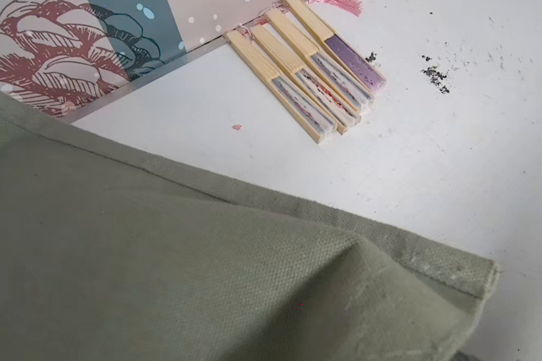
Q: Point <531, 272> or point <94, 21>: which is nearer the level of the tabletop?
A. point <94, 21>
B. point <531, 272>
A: B.
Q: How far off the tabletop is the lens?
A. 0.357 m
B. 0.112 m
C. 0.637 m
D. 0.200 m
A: A.
